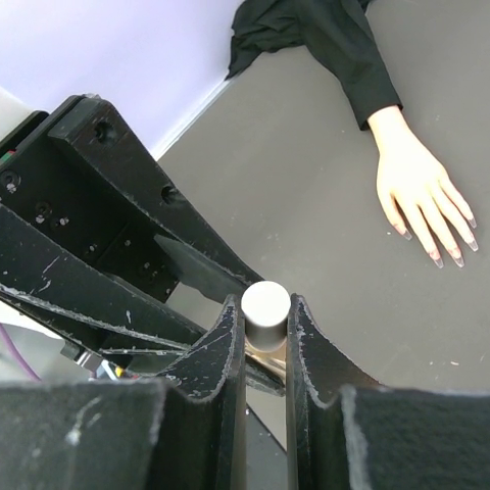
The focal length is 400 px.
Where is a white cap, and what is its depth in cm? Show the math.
Position in the image: (265, 300)
Edges: (245, 316), (286, 316)
Apparent size = 286 - 245 = 41 px
True size ≈ 1.3 cm
Depth = focal length * true size / apparent size = 400 * 1.3 / 41 = 12.7 cm
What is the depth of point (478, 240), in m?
0.489
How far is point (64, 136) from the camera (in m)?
0.128
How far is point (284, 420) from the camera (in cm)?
48.3
